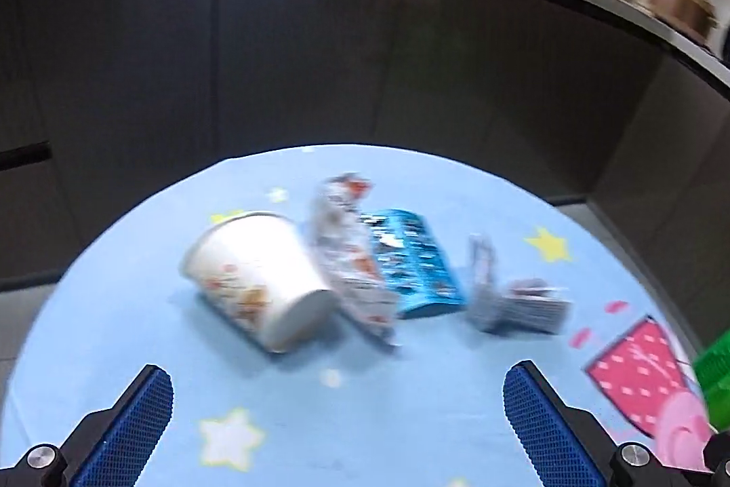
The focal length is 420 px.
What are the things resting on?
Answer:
A round, light blue patterned tabletop
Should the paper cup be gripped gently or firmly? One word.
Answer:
Gently
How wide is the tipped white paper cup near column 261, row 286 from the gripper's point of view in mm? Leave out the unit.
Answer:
92
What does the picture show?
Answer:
A gripper faces a round table holding a paper cup on its side, a crumpled wrapper, a blue packet and a folded greyish item.
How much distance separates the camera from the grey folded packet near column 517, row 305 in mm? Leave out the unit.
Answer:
278
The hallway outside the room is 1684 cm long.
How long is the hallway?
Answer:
1684 cm
